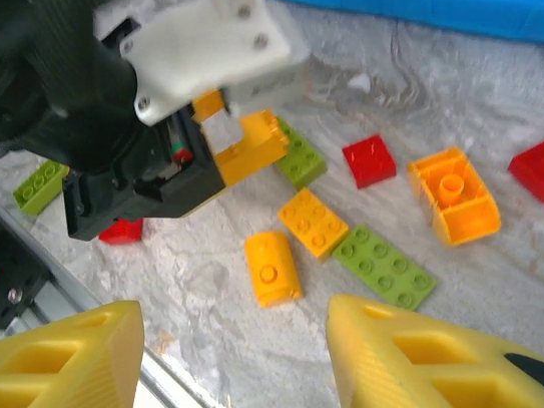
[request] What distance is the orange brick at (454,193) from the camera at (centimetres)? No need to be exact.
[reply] Looks like 24 cm.
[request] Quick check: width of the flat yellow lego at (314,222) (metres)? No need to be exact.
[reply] It's about 0.03 m across.
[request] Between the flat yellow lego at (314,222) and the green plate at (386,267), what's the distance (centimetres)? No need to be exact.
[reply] The distance is about 6 cm.
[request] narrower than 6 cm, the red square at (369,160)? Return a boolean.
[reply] true
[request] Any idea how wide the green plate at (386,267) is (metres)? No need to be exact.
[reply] Just about 0.03 m.
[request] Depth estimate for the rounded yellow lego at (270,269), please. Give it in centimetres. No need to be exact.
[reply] I'd say 27 cm.
